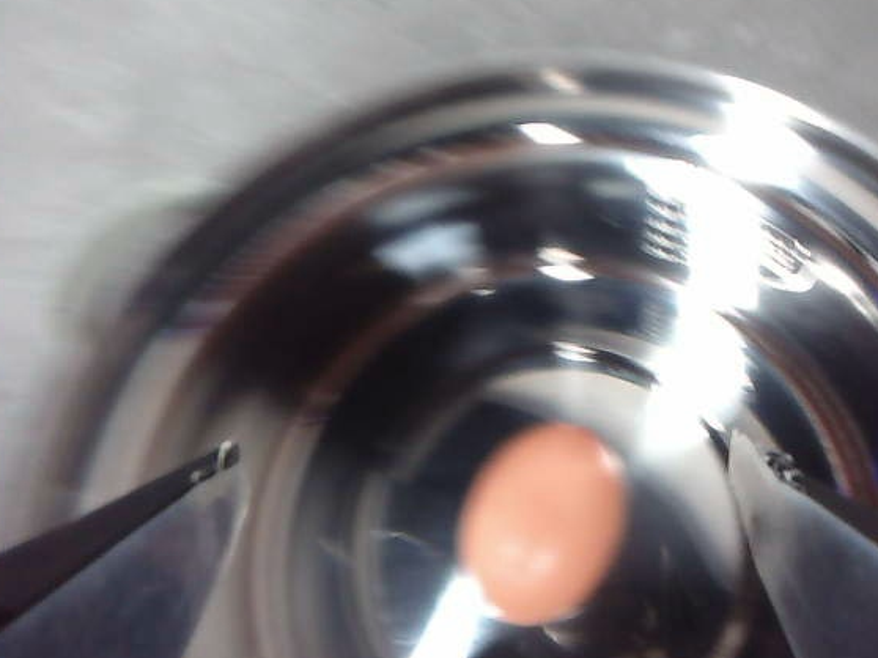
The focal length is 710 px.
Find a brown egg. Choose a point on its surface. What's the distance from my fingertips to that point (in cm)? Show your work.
Where the fingertips would meet: at (495, 463), depth ~ 13.4 cm
Brown egg: at (543, 510), depth ~ 19.7 cm
Forward = object depth - fingertip depth = 19.7 - 13.4 = 6.3 cm
Right of the fingertips ~ 1.3 cm
Down from the fingertips ~ 2.5 cm
Total distance = sqrt(forward**2 + right**2 + down**2) = sqrt(6.3**2 + 1.3**2 + 2.5**2) = 6.9 cm
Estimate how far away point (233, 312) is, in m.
0.219
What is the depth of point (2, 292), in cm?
37.1
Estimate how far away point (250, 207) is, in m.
0.212
